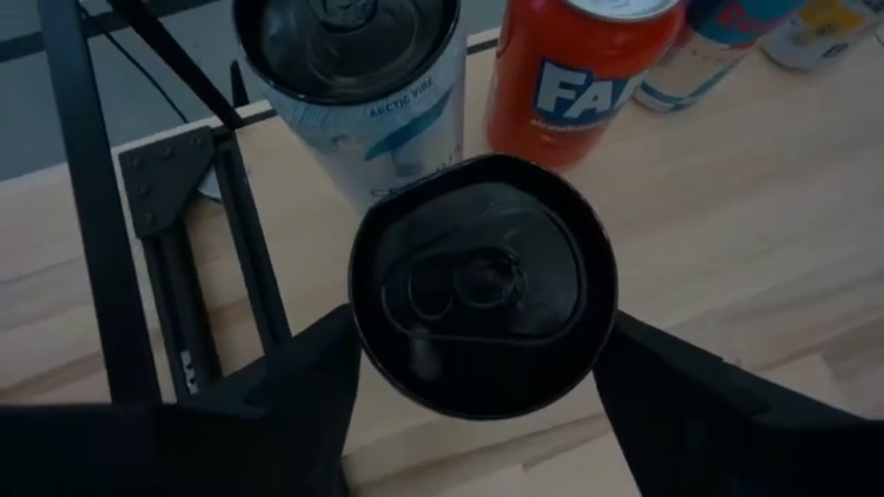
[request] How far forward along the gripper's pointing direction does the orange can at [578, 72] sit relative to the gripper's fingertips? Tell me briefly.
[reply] Around 80 millimeters forward.
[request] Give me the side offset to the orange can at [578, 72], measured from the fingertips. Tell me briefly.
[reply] Best guess: 38 millimeters to the right.
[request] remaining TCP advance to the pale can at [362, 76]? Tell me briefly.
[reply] Estimated 15 millimeters.
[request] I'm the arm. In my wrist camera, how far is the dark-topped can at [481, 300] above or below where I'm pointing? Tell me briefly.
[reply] Roughly 14 millimeters up.
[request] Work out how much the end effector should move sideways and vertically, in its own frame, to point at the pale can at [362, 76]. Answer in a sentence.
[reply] Go 29 millimeters to the left and 58 millimeters up.
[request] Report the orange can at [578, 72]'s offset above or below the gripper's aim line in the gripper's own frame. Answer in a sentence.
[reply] Jog 62 millimeters up.
